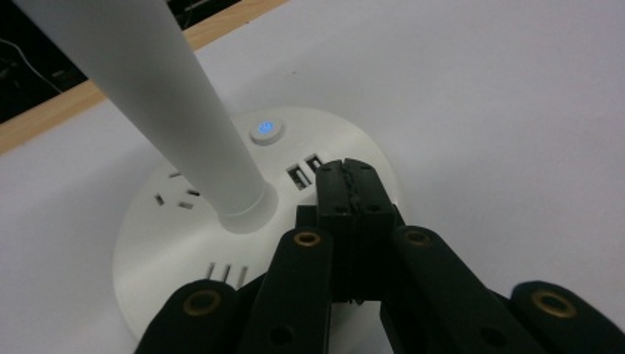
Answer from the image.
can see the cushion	No
shallower of the surface at (357, 248) and the surface at (482, 74)	The surface at (357, 248)
lens-to-tapered white stem at pixel (168, 95) distance	7.4 centimetres
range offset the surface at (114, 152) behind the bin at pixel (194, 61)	Not in this picture
distance from camera to the surface at (204, 67)	25.8 centimetres
